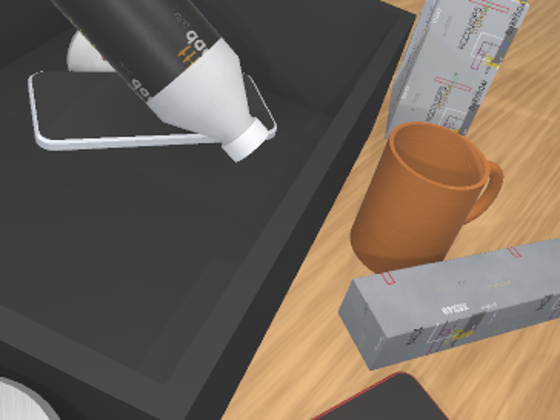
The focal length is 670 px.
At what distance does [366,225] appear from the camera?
0.465 m

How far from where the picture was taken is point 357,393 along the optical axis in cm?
40.1

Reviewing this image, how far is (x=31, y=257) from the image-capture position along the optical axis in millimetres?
415

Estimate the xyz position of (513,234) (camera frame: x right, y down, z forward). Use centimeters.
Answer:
(19.1, 2.0, 54.1)

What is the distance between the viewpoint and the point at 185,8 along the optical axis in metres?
0.393

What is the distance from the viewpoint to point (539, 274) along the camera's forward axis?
18.05 inches

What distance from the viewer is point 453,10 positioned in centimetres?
50.8

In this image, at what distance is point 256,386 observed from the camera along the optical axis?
38.9cm

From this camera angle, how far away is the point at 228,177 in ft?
1.667

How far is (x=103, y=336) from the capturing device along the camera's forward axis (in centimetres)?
38.8
